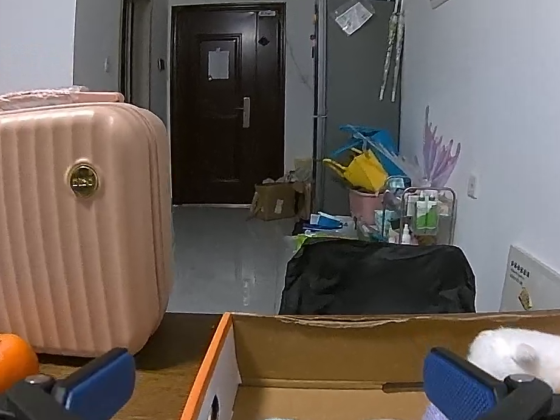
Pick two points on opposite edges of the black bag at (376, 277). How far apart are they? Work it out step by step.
Actual size ≈ 49.2 cm
Endpoints: (286, 277), (474, 277)
Apparent size = 474 − 286 = 188 px
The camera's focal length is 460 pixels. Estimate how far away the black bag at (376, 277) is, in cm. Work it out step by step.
Depth = focal length × actual size / apparent size = 460 × 49.2 / 188 = 120.4 cm
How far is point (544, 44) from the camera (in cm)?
110.3
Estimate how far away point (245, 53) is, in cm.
435.6
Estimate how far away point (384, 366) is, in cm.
36.9
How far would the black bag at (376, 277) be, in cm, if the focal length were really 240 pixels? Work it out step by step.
Depth = focal length × actual size / apparent size = 240 × 49.2 / 188 = 62.8 cm
